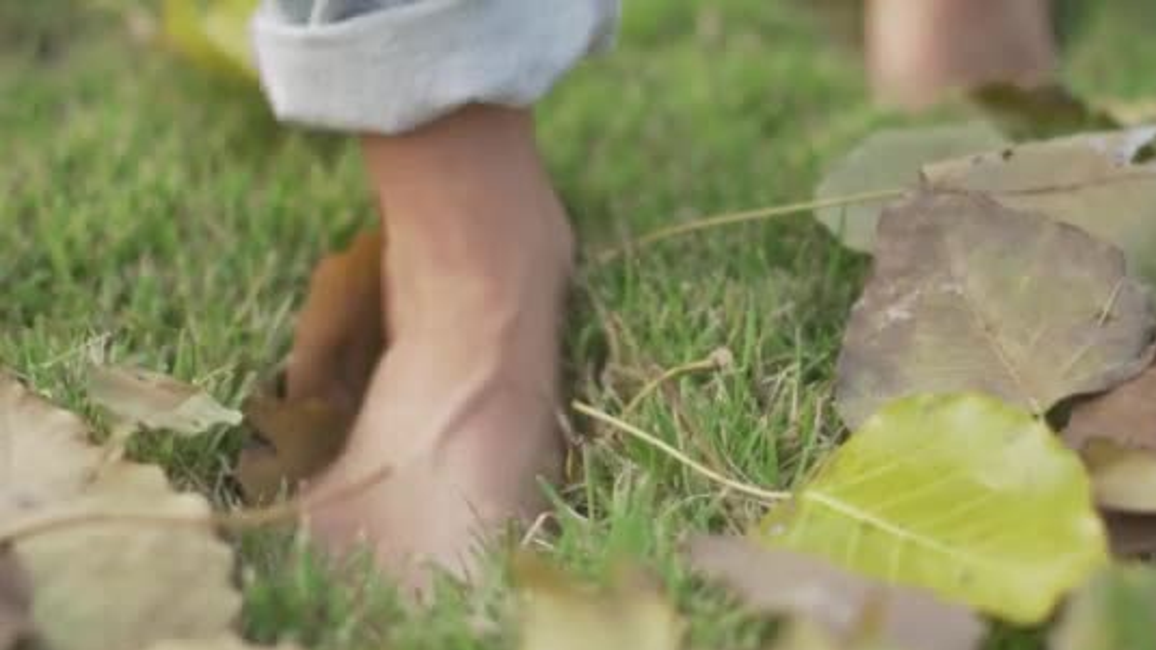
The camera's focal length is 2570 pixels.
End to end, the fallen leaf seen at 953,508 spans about 4.1 inches.
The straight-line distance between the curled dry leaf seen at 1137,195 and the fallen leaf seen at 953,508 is 8.4 inches.
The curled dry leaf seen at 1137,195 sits 40.4 inches from the camera.
